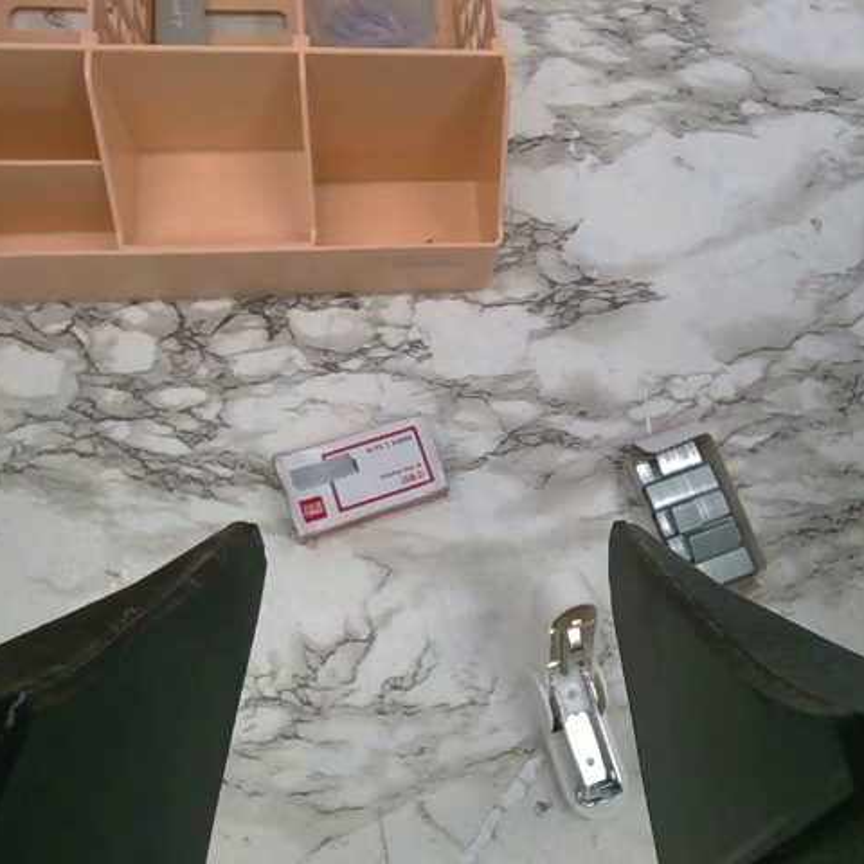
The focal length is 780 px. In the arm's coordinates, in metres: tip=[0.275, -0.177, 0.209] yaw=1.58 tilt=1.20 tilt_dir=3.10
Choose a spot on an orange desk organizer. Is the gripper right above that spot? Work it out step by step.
Orange desk organizer: at (80, 166)
Spot straight below the gripper: (393, 630)
Offset right in the image ≈ -0.134 m
Offset up in the image ≈ 0.174 m
Image right, in the arm's axes = (cos(yaw), sin(yaw)) = (cos(1.58), sin(1.58)) = (-0.009, 1.000)
Image up, in the arm's axes = (-sin(yaw), cos(yaw)) = (-1.000, -0.009)
Move = offset right · image right + offset up · image up = -0.134 · (-0.009, 1.000) + 0.174 · (-1.000, -0.009) = (-0.173, -0.136) m
New position = tip + move = (0.275, -0.177) + (-0.173, -0.136) = (0.102, -0.313) m
Length of the move = √((-0.173)² + (-0.136)²) = 0.220 m
Lined up (within 0.02 m)? 0.220 ≥ 0.02, so no
